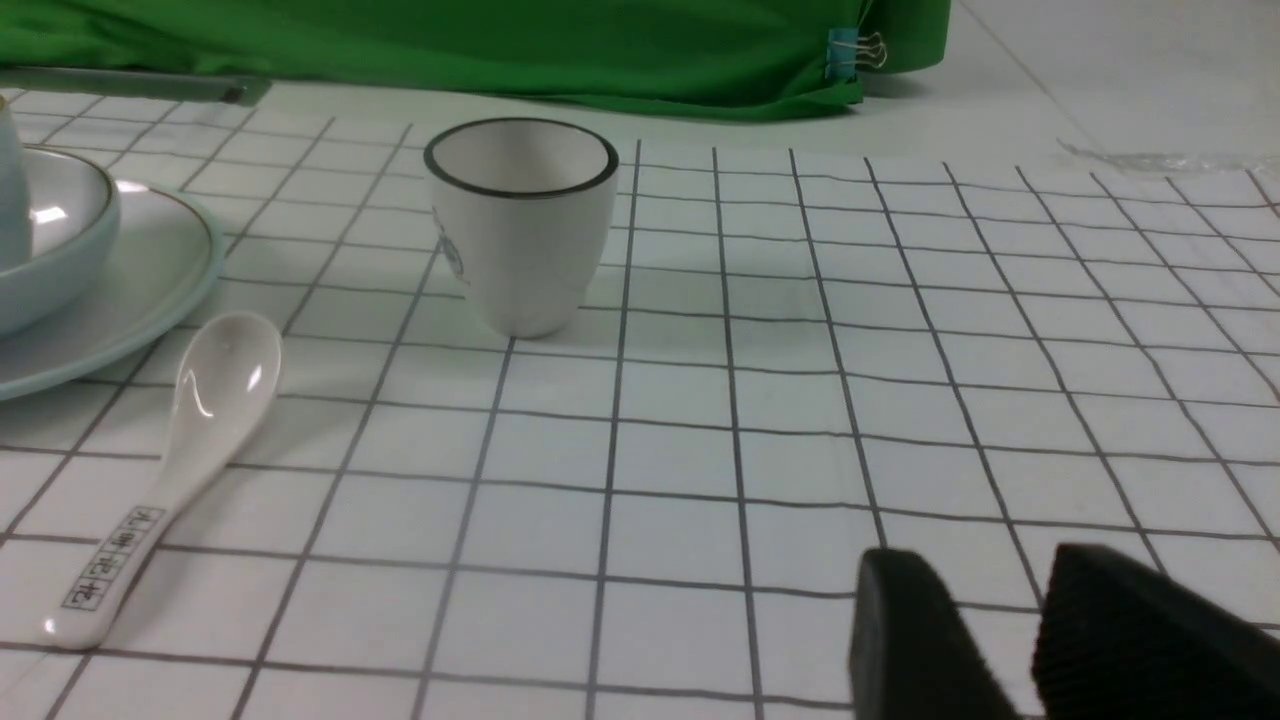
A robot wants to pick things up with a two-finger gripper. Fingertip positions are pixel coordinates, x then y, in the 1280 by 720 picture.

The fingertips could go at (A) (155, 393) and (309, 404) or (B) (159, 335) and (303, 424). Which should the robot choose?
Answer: A

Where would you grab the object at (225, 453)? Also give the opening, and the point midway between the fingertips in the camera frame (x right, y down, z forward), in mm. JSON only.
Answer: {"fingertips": [[120, 413], [321, 429]], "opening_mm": 73, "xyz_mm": [-160, 16, 332]}

